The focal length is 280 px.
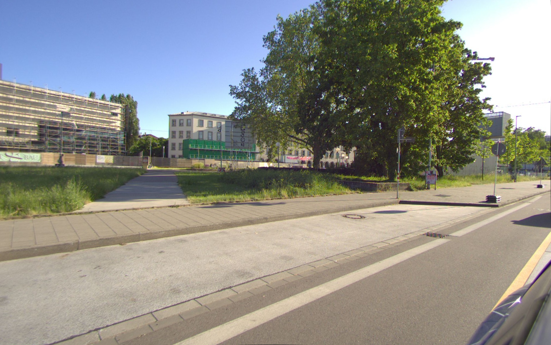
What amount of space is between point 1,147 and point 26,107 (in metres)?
11.2

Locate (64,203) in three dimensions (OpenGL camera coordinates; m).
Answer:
(-5.25, -0.82, -7.21)

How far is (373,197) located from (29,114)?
289 ft

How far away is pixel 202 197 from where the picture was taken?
32.9ft

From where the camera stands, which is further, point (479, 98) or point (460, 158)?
point (460, 158)

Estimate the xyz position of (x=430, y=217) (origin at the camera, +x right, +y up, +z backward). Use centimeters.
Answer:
(524, -152, -938)

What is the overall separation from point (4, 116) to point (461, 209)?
91.6 m

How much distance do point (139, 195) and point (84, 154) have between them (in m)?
69.6

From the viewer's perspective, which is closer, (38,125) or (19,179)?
(19,179)

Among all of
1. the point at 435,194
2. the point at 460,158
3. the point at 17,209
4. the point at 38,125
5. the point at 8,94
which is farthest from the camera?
the point at 38,125

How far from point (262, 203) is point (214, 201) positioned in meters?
1.59

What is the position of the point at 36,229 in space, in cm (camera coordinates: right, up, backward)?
(-447, -111, -542)

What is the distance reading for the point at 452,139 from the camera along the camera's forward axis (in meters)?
33.1

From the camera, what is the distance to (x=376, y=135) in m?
19.0

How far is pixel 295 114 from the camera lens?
3294 cm

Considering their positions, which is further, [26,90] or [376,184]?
[26,90]

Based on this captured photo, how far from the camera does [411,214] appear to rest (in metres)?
9.77

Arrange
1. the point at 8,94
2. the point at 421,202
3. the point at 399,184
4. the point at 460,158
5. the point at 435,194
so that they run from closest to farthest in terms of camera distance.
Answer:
the point at 421,202 < the point at 435,194 < the point at 399,184 < the point at 460,158 < the point at 8,94

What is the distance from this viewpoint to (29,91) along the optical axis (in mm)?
71501

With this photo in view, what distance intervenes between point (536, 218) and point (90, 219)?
13161mm

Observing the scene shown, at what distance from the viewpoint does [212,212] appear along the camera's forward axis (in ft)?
26.0

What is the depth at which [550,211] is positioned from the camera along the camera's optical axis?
11.0m

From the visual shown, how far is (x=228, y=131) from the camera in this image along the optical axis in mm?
38328
